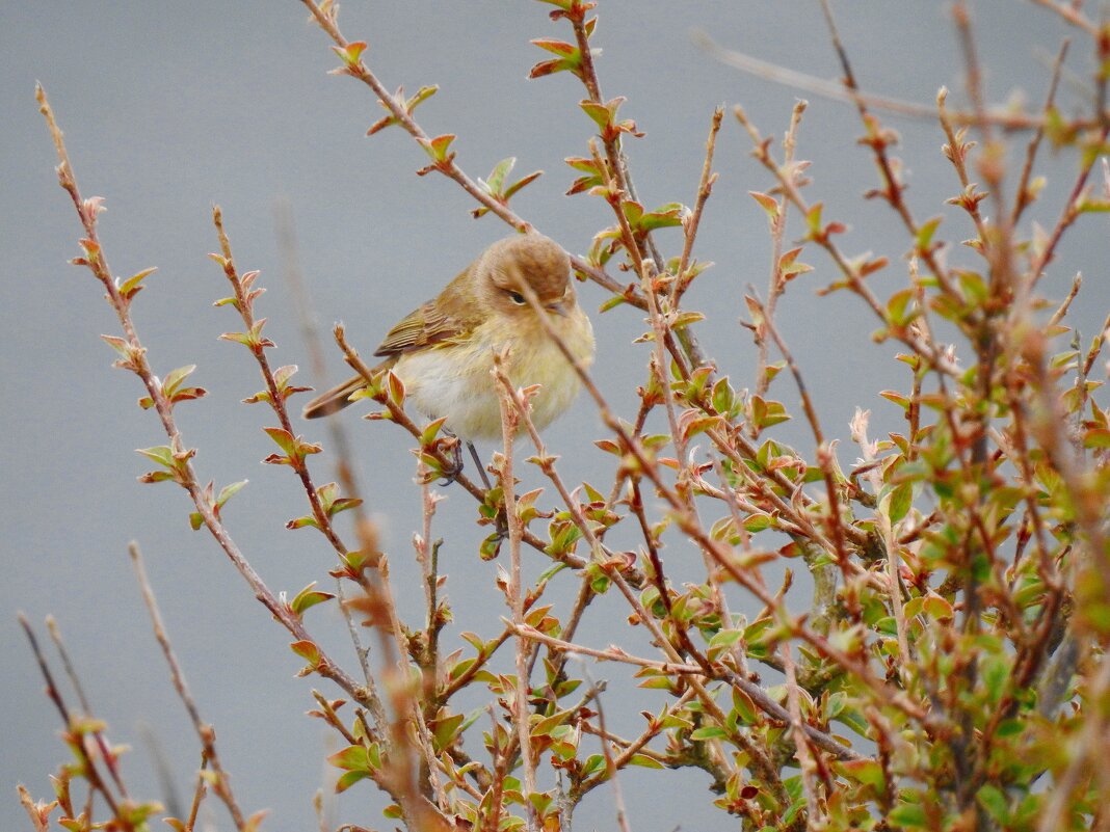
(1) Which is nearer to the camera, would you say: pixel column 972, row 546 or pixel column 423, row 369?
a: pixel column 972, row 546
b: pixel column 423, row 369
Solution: a
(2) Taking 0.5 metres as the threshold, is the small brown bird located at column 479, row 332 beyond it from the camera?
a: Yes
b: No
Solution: a
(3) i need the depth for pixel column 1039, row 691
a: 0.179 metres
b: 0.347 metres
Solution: b
